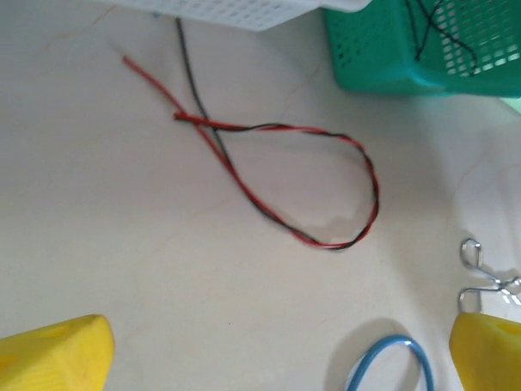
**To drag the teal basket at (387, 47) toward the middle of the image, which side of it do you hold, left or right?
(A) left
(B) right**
A

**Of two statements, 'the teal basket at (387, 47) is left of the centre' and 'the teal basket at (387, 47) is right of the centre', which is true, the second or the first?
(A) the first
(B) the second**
B

